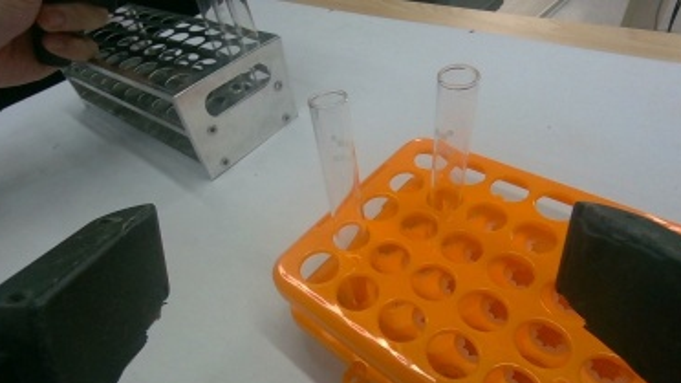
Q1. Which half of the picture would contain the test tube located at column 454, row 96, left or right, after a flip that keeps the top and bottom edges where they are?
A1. left

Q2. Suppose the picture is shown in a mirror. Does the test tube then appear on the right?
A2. no

